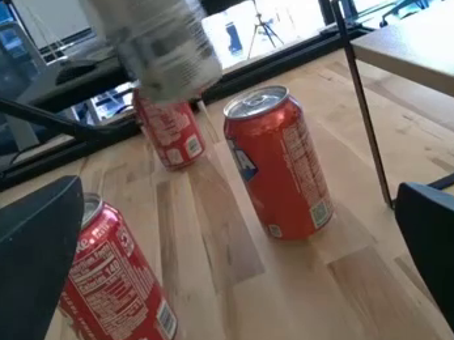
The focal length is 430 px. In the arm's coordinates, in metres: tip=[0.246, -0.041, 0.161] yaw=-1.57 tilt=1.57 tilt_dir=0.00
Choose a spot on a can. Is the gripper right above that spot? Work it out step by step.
Can: at (139, 0)
Spot straight below the gripper: below the image
Error right in the image: about -0.036 m
Error up in the image: about 0.162 m
Image right, in the arm's axes = (cos(yaw), sin(yaw)) = (cos(-1.57), sin(-1.57)) = (0.001, -1.000)
Image up, in the arm's axes = (-sin(yaw), cos(yaw)) = (1.000, 0.001)
Move = error right * image right + error up * image up = -0.036 * (0.001, -1.000) + 0.162 * (1.000, 0.001) = (0.162, 0.036) m
Goal = tip + move = (0.246, -0.041) + (0.162, 0.036) = (0.408, -0.005) m
Length of the move = sqrt(0.162^2 + 0.036^2) = 0.166 m
Lined up (within 0.02 m)? 0.166 >= 0.02, so no
